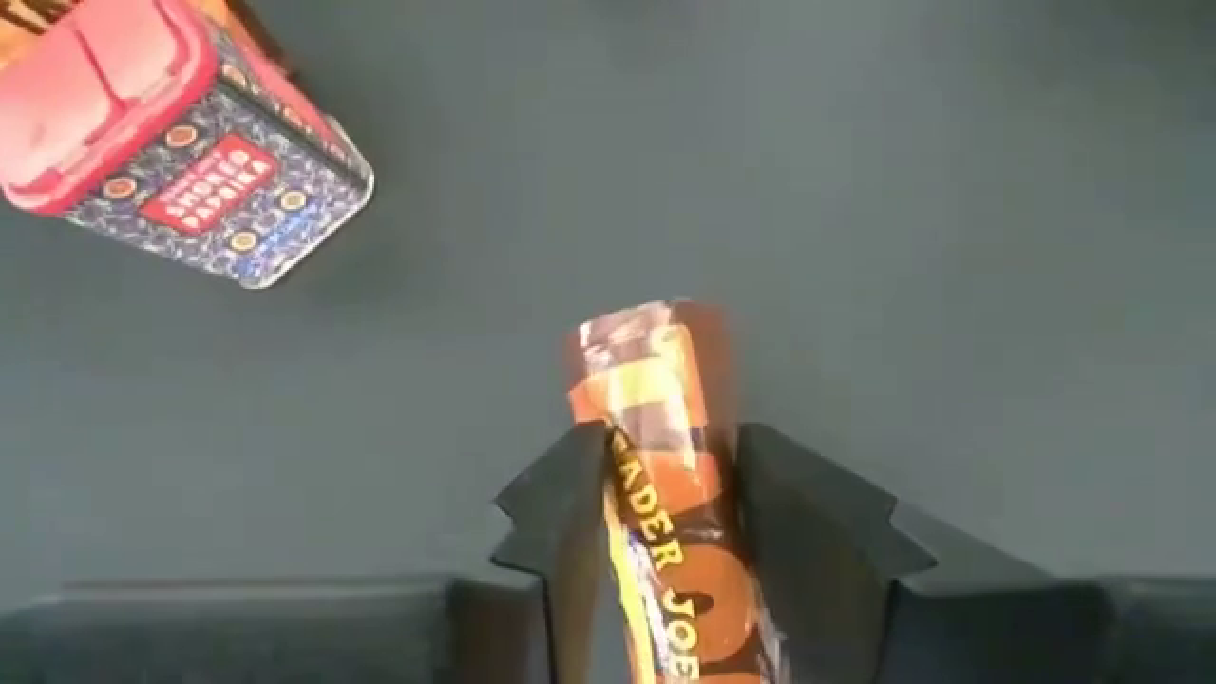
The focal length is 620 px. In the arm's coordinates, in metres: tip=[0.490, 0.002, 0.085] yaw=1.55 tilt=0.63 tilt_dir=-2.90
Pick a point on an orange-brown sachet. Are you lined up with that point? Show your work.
Orange-brown sachet: pixel (648, 352)
Going straight down, the gripper lands at: (670, 448)
Error right in the image: about -0.002 m
Error up in the image: about 0.015 m
Image right, in the arm's axes = (cos(yaw), sin(yaw)) = (cos(1.55), sin(1.55)) = (0.021, 1.000)
Image up, in the arm's axes = (-sin(yaw), cos(yaw)) = (-1.000, 0.021)
Move = error right * image right + error up * image up = -0.002 * (0.021, 1.000) + 0.015 * (-1.000, 0.021) = (-0.015, -0.002) m
Goal = tip + move = (0.490, 0.002) + (-0.015, -0.002) = (0.475, 0.000) m
Length of the move = sqrt((-0.015)^2 + (-0.002)^2) = 0.015 m
Lined up (within 0.02 m)? 0.015 < 0.02, so yes
